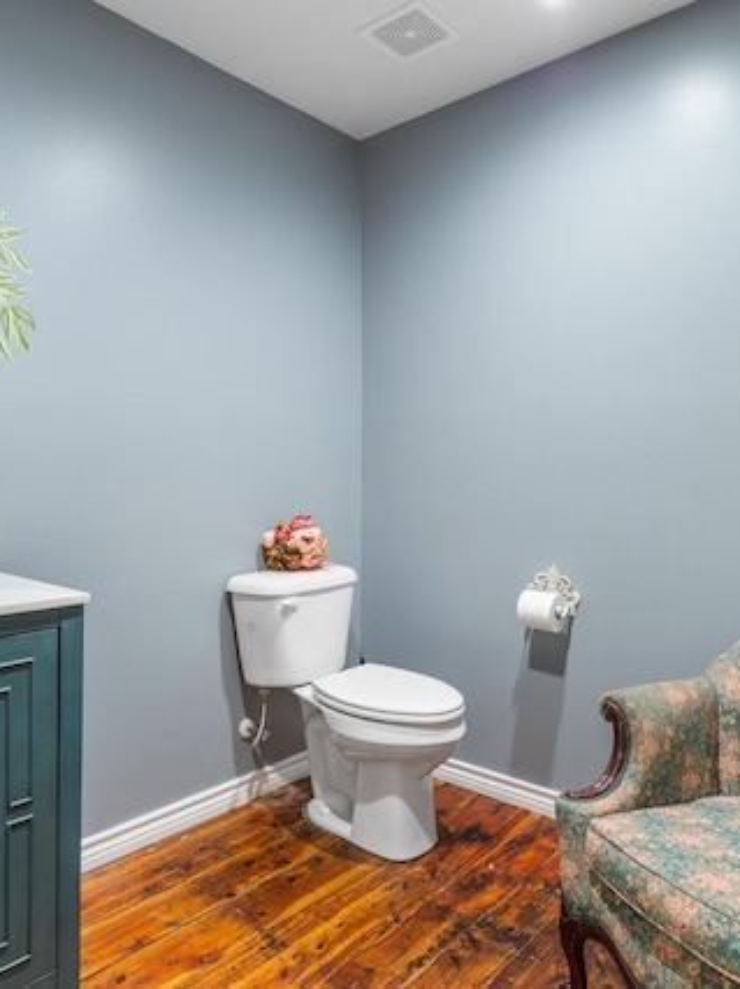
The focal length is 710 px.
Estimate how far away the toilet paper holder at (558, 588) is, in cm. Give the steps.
Edge pixels: (536, 572), (575, 614)
True size ≈ 18.8 cm
Size in the image = √((575 − 536)² + (614 − 572)²) = 57 px
Depth = focal length × true size / size in the image = 710 × 18.8 / 57 = 234.2 cm
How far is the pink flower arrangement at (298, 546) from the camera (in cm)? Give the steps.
Edge pixels: (260, 543), (326, 543)
True size ≈ 23.5 cm
Size in the image = 326 − 260 = 66 px
Depth = focal length × true size / size in the image = 710 × 23.5 / 66 = 252.8 cm
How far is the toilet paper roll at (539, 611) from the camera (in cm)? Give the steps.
Edge pixels: (516, 610), (564, 610)
True size ≈ 15.4 cm
Size in the image = 564 − 516 = 48 px
Depth = focal length × true size / size in the image = 710 × 15.4 / 48 = 227.8 cm
